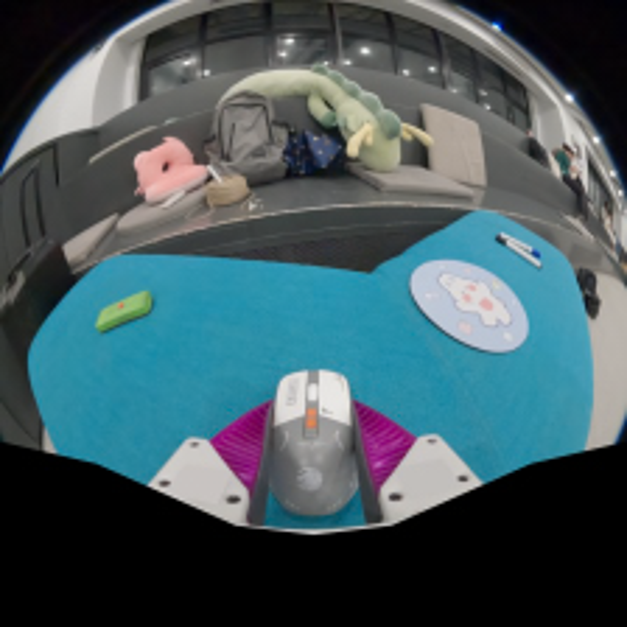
point (488, 412) camera distance ... 178 millimeters
larger camera distance point (496, 169) or point (261, 110) ... point (496, 169)
lens-to-point (508, 261) distance ... 389 millimeters
true distance point (326, 354) to point (496, 169) ... 1865 millimeters
point (216, 306) distance to camera ... 318 millimeters
